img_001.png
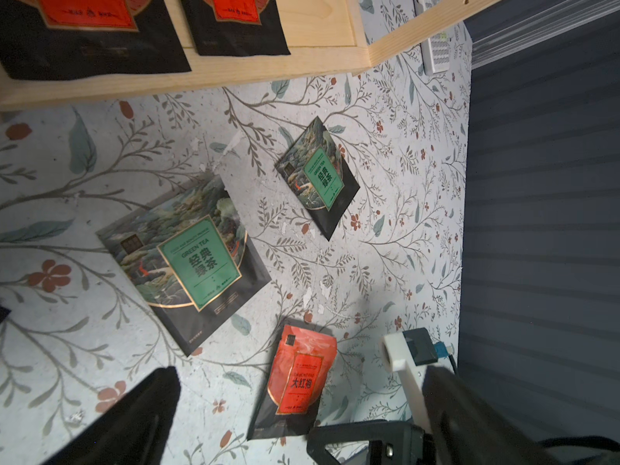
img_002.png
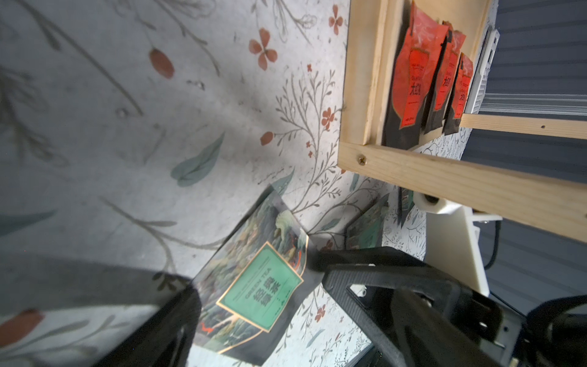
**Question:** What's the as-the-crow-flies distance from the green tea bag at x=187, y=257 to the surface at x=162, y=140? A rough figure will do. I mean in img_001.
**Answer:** Approximately 7 cm

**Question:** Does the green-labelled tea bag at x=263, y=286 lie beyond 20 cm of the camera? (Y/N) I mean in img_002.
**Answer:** N

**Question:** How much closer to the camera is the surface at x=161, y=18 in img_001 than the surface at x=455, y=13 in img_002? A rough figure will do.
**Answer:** 5 cm

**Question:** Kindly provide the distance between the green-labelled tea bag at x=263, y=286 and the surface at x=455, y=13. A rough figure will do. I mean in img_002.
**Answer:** Approximately 27 cm

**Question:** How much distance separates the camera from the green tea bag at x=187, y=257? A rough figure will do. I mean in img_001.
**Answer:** Approximately 17 cm

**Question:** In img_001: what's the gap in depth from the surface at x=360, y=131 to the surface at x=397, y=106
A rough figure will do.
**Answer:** Approximately 6 cm

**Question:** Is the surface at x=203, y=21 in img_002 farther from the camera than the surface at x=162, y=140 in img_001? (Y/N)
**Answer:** N

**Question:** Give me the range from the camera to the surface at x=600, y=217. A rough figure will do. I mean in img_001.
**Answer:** Approximately 48 cm

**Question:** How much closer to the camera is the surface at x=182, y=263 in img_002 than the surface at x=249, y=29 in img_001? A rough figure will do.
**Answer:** 9 cm

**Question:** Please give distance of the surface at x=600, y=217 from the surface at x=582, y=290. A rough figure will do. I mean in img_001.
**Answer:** Approximately 12 cm

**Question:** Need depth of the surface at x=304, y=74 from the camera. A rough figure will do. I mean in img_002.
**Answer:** Approximately 11 cm

